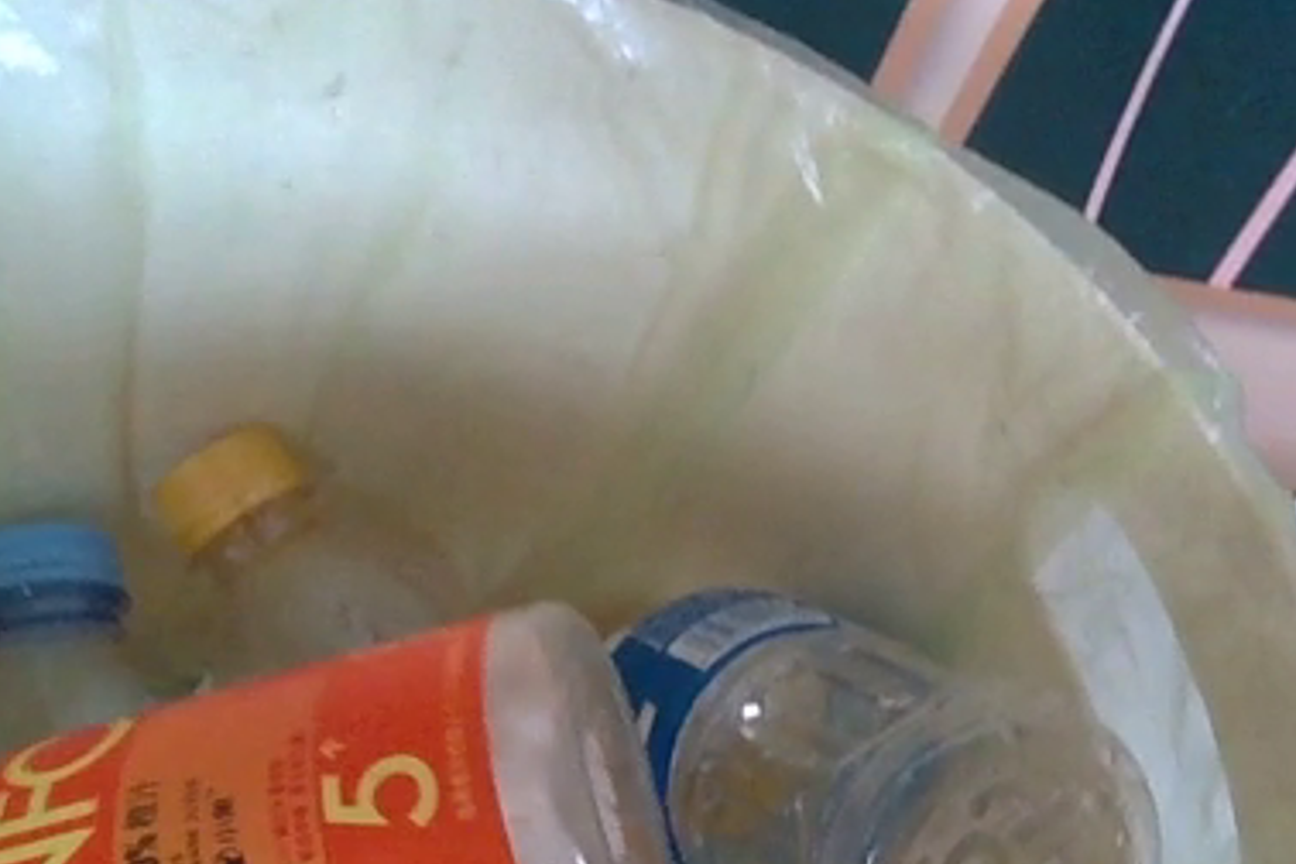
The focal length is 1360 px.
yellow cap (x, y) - 238,485
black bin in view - 0
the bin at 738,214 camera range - 10.3 inches
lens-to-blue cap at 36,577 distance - 10.8 inches
